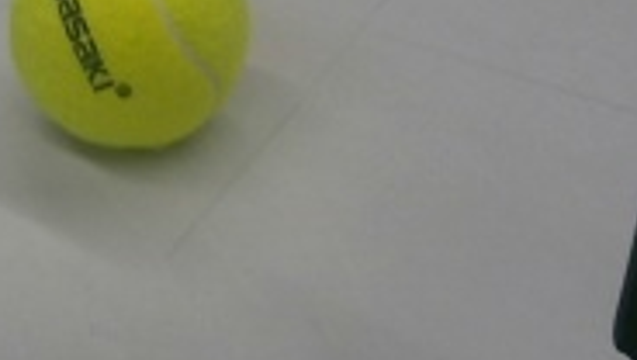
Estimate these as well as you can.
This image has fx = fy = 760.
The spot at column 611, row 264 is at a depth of 21.0 cm.
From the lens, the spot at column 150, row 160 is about 21.3 cm away.
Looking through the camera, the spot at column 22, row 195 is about 19.5 cm away.
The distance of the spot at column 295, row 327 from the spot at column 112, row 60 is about 7.6 cm.
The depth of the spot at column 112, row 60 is 17.3 cm.
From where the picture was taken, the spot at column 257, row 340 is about 17.3 cm away.
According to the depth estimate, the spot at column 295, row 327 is 17.8 cm from the camera.
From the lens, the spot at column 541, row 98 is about 26.4 cm away.
